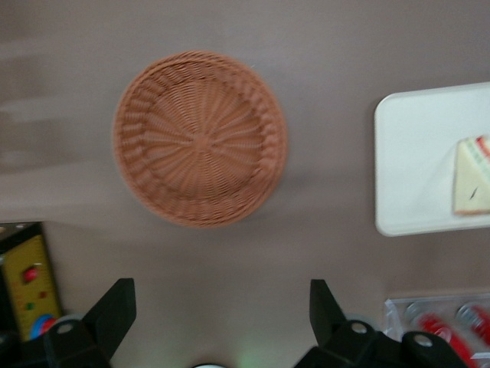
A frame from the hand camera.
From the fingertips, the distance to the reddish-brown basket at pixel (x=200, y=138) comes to 0.409 meters.
